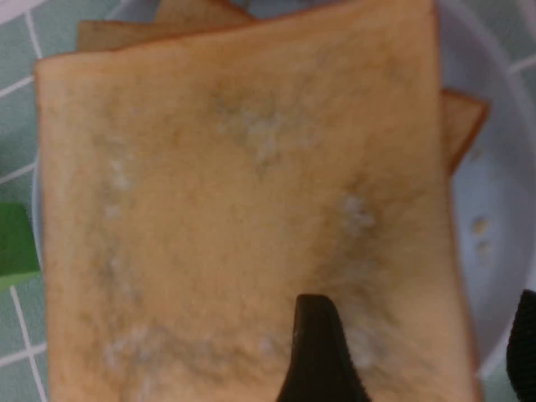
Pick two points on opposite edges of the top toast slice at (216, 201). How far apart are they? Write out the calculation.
True size ≈ 12.4 cm
Endpoints: (42, 201), (451, 201)
Size in pixels = 451 − 42 = 409 px
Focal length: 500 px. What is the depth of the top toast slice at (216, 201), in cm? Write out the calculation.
Distance = focal length × true size ÷ size in pixels = 500 × 12.4 ÷ 409 = 15.2 cm
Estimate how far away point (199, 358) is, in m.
0.149
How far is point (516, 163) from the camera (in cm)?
18.0
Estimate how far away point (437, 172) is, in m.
0.137
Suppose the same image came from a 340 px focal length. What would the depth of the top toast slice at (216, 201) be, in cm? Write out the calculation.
Distance = focal length × true size ÷ size in pixels = 340 × 12.4 ÷ 409 = 10.3 cm
